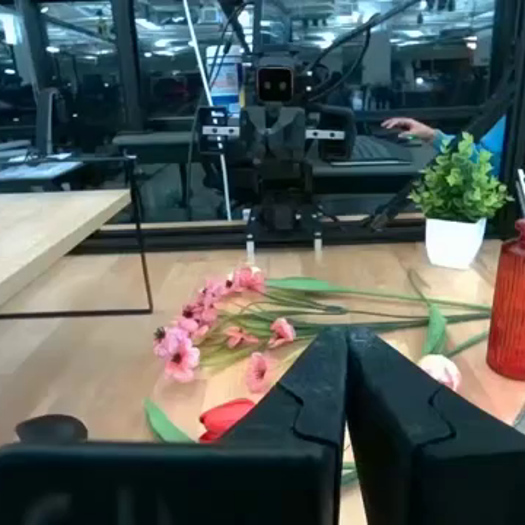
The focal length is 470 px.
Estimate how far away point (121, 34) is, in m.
1.038
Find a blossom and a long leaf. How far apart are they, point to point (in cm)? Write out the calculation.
Blossom: pixel (435, 359), depth: about 38.1 cm
Long leaf: pixel (166, 430), depth: about 35.1 cm
Offset in the image plane: about 21.4 cm
Depth offset = 38.1 - 35.1 = 3.0 cm
Total distance = sqrt(offset in the image plane^2 + depth offset^2) = sqrt(21.4^2 + 3.0^2) = 21.6 cm
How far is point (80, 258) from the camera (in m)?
0.737
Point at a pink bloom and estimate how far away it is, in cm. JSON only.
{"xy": [283, 328], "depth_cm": 45.8}
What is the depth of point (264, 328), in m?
0.479
